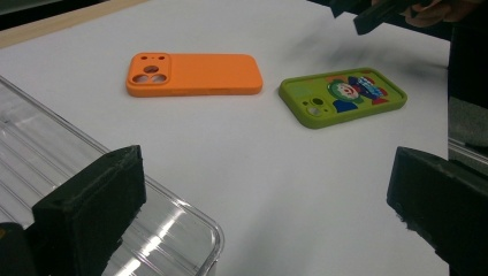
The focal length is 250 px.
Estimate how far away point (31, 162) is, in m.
0.200
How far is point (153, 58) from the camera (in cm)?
30.1
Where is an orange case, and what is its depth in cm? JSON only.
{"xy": [192, 74], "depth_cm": 28.9}
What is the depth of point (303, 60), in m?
0.361
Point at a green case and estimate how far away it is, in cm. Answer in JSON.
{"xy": [343, 97], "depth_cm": 29.2}
